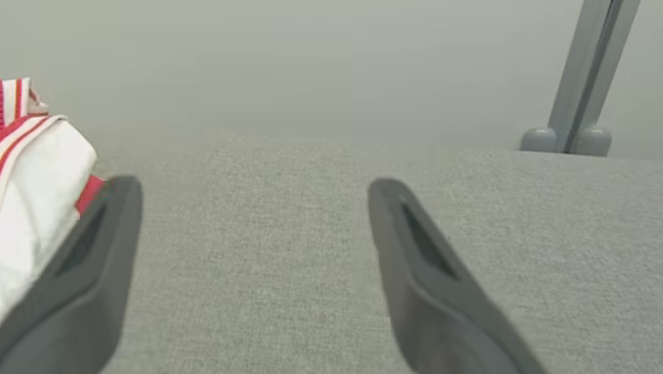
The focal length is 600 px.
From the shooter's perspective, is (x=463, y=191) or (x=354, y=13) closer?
(x=463, y=191)

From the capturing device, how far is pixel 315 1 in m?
0.695

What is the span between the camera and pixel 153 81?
767mm

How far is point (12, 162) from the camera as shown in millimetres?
291

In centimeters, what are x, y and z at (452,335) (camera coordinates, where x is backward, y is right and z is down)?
(-7.5, 1.4, 1.8)

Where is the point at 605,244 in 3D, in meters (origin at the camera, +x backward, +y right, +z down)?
(-0.371, 0.161, 0.034)

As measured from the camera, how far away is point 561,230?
38.2cm

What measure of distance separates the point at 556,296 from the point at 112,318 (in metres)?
0.291

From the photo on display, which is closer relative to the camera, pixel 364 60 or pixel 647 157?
pixel 364 60

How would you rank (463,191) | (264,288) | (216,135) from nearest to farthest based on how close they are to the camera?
(264,288), (463,191), (216,135)

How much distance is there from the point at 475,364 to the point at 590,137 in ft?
2.567

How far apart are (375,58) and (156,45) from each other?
27.7cm

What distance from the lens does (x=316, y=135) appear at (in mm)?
795

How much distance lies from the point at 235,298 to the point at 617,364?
0.608 ft

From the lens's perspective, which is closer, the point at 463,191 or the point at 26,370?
the point at 26,370

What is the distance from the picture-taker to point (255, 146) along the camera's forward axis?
0.461 meters

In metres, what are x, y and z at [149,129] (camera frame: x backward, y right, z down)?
(-0.488, -0.153, -0.049)

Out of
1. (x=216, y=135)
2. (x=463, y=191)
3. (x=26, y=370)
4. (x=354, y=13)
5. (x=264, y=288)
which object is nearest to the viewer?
(x=26, y=370)

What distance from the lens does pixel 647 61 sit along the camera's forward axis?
2.393ft

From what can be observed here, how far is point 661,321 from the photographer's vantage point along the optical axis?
0.318 m

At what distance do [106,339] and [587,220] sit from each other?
0.367 metres

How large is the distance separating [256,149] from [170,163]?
6.7 cm

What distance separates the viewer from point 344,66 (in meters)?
0.738
